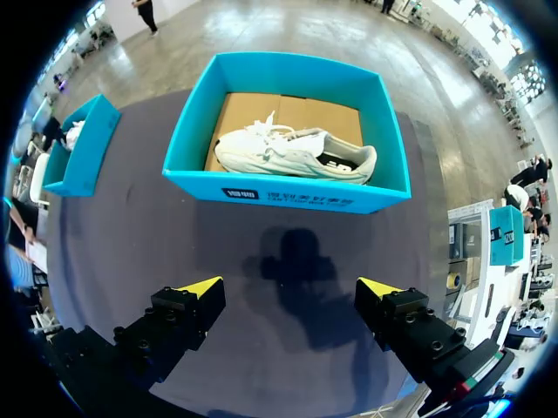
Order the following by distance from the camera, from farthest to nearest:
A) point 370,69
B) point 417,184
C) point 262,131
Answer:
point 370,69 > point 417,184 > point 262,131

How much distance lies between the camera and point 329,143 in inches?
12.00

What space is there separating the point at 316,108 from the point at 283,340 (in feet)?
1.76

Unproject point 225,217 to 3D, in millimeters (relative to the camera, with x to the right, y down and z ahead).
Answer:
(-129, 6, 343)

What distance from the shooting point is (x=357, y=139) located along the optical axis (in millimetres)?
401

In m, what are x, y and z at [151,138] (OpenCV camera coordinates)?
(-0.371, -0.200, 0.351)

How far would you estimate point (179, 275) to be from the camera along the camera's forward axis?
0.31m

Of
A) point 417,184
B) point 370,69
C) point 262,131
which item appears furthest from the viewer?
point 370,69

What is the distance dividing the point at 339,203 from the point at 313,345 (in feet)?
0.99

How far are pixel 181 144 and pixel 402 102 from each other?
2.20 meters

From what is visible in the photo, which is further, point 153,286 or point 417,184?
point 417,184

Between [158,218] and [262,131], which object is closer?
[262,131]

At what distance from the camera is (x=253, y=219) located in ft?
1.14

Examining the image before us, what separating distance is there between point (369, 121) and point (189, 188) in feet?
1.32

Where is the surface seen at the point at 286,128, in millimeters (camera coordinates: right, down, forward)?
(-8, -143, 283)

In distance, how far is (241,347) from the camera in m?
0.30

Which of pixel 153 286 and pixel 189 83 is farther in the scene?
pixel 189 83

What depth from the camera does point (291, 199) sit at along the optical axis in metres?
0.30

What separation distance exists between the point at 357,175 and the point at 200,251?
322 millimetres

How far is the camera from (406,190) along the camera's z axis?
24.5 cm

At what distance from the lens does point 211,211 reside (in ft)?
1.12

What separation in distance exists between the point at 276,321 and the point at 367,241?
0.823 feet

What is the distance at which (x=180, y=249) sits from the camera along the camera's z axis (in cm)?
32.2
